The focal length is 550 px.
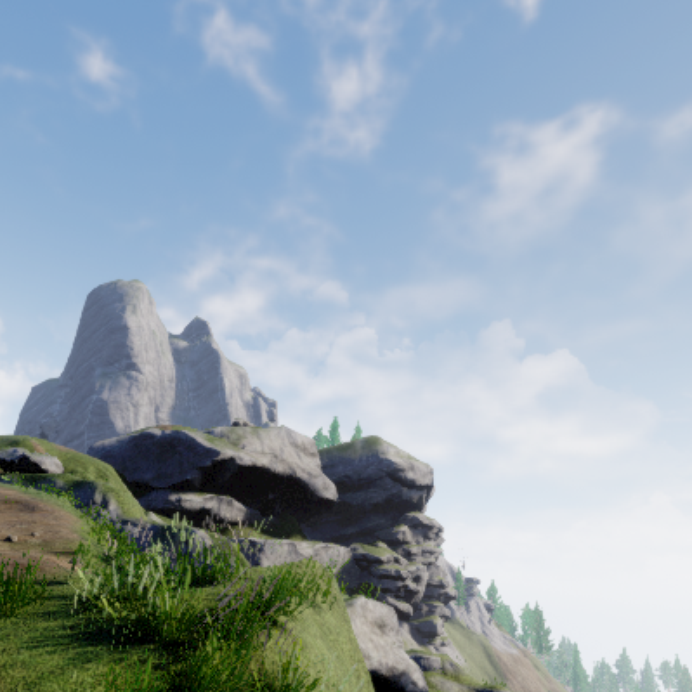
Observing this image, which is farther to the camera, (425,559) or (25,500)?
(425,559)

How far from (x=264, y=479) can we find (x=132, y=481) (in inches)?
537

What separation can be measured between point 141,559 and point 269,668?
1017 centimetres

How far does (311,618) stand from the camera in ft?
32.7

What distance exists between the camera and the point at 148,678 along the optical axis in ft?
17.9

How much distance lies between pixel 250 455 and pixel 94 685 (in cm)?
5250

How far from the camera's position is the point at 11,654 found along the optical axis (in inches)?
209

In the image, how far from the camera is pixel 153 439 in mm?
54069

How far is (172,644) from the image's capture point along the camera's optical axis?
6.24 meters

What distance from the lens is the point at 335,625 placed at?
11.3 meters

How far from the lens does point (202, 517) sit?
5158 cm

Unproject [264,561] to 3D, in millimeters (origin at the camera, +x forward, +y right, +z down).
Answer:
(50272, -7812, 20631)

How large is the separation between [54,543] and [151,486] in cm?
3952

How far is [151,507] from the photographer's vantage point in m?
48.6

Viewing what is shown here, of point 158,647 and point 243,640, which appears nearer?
point 158,647

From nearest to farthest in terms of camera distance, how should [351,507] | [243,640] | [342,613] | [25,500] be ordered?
[243,640] → [342,613] → [25,500] → [351,507]

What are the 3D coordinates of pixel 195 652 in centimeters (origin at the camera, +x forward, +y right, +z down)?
(628, -183, 374)

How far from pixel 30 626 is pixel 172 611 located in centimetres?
172

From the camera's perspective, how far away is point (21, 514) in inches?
625

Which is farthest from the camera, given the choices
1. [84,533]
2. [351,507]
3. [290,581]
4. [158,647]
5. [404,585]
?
[351,507]

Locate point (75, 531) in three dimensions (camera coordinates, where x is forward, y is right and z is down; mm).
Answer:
(15195, -7940, 5543)

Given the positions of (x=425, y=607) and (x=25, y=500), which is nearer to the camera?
(x=25, y=500)

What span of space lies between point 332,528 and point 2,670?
6784 cm
